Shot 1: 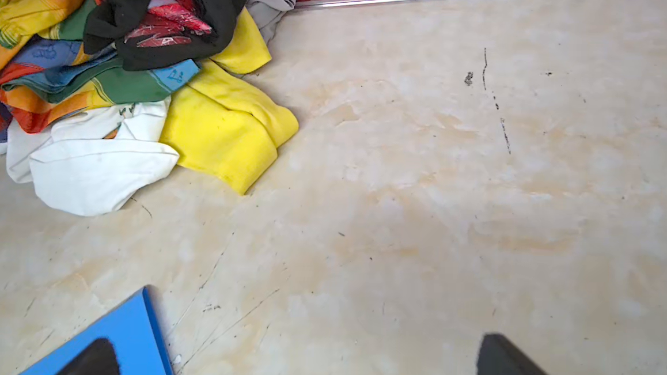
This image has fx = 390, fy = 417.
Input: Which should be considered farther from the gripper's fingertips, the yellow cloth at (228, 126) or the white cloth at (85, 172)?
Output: the white cloth
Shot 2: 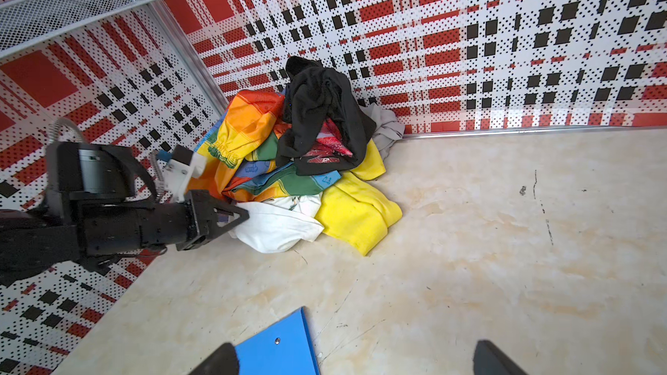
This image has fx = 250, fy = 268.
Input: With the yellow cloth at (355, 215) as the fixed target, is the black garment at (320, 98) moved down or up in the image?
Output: down
